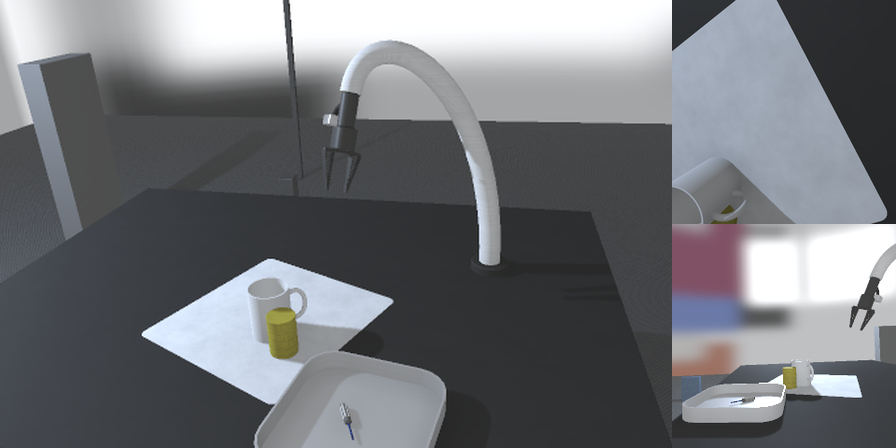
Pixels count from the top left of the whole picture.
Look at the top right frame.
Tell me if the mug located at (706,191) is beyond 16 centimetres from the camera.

Yes

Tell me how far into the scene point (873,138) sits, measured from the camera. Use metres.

The camera is 0.353 metres from point (873,138).

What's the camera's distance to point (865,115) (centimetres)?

Roughly 35.1 centimetres.

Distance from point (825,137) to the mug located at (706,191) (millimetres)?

I get 192 millimetres.

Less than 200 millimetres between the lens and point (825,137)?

No

